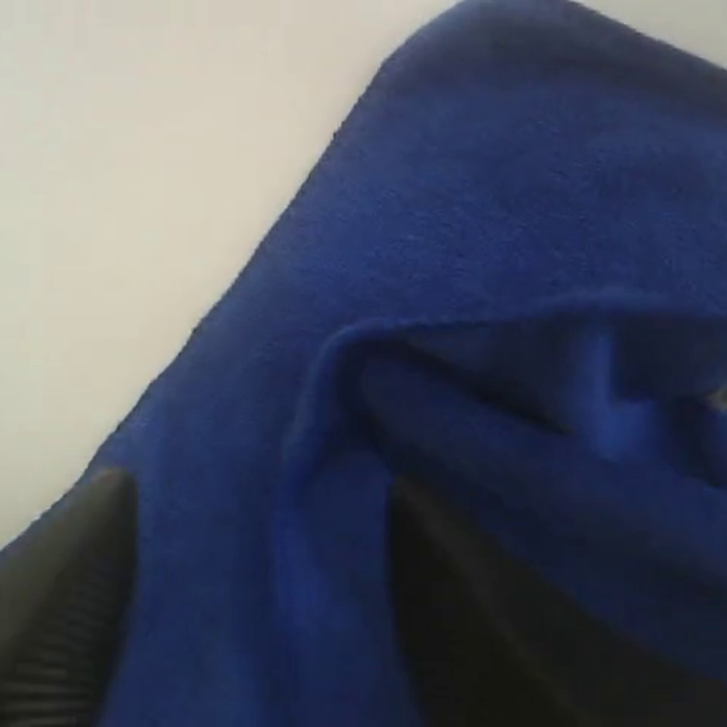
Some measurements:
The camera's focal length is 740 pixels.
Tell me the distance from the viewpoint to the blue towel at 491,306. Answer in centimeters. 20.0
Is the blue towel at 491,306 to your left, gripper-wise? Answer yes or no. No.
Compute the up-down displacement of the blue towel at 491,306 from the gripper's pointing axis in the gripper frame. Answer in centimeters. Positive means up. +0.8
